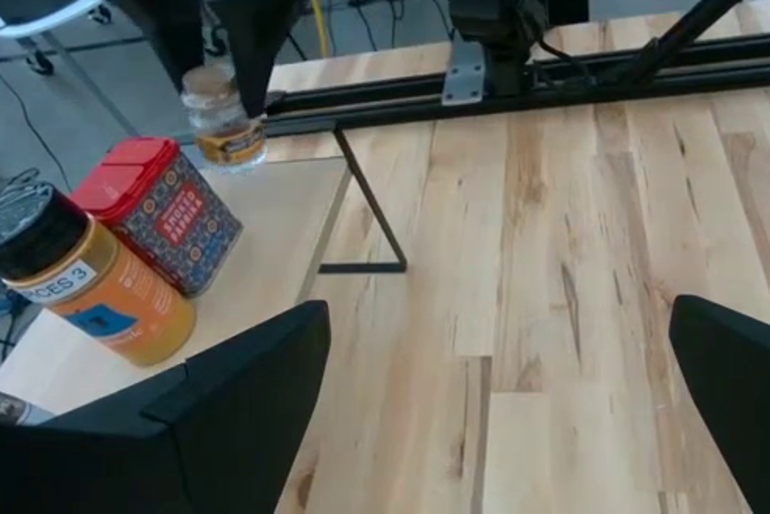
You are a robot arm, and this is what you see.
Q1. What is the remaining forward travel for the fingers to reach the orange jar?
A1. 0.118 metres forward.

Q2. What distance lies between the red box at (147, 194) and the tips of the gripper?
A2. Approximately 0.256 metres.

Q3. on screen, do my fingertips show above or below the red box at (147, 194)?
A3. The fingertips appear below the red box at (147, 194) in the image.

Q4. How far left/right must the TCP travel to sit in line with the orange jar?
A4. My estimate is 0.197 metres to the left.

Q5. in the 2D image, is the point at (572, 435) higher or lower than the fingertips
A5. The point at (572, 435) is lower in the 2D image.

